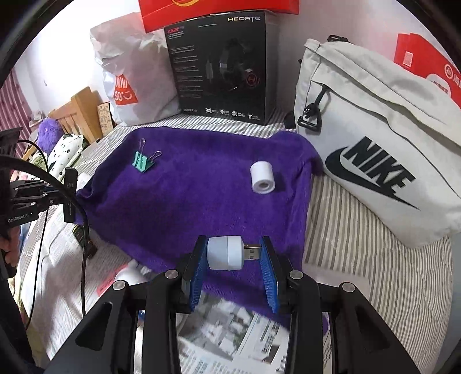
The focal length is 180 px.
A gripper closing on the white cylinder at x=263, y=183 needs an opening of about 3 centimetres.
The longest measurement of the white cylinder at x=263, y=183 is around 4 centimetres.
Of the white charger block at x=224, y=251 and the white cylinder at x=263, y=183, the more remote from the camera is the white cylinder.
